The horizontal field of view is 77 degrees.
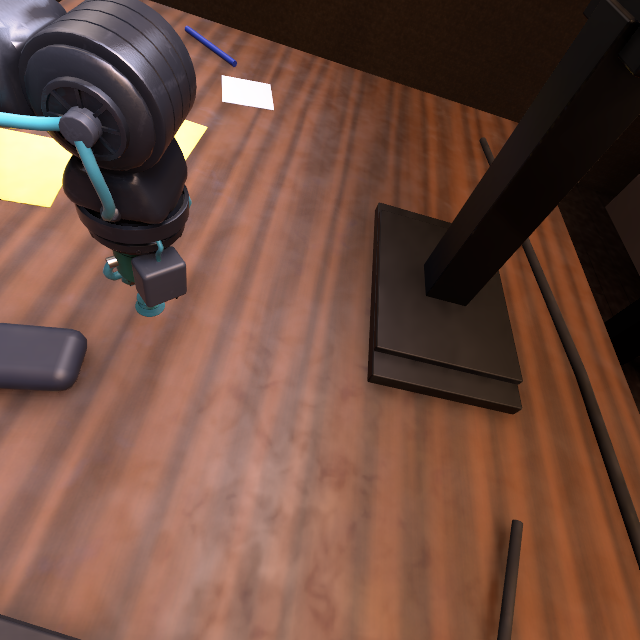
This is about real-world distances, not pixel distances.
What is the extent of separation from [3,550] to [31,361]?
140 mm

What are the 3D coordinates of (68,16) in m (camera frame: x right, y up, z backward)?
(-0.112, 0.135, -0.179)

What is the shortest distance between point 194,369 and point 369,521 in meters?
0.219

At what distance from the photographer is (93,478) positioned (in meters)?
0.327

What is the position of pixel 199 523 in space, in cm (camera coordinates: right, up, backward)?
(-9.8, -16.6, -32.8)

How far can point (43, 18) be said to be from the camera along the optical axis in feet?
0.634

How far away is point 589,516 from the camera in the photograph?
0.417 metres

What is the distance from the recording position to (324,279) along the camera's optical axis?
20.26 inches

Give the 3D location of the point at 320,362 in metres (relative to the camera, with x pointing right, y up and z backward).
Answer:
(0.001, -0.047, -0.443)

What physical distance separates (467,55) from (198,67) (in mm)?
1826

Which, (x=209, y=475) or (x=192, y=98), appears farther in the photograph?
(x=209, y=475)

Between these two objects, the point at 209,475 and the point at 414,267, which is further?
the point at 414,267

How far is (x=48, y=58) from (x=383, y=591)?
409 mm

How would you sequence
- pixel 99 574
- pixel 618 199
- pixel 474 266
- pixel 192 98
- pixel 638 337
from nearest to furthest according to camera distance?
pixel 192 98
pixel 99 574
pixel 474 266
pixel 638 337
pixel 618 199

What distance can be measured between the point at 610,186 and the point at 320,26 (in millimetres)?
1970

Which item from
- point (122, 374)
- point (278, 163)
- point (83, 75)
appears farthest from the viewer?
point (278, 163)

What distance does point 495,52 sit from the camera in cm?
199.7

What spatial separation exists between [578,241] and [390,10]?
1496mm

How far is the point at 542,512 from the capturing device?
0.407m

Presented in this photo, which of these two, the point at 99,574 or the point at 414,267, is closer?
the point at 99,574

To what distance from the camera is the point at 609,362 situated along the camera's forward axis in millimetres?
559

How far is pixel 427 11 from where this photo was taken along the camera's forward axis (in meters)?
1.896

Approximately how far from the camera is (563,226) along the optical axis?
736 mm
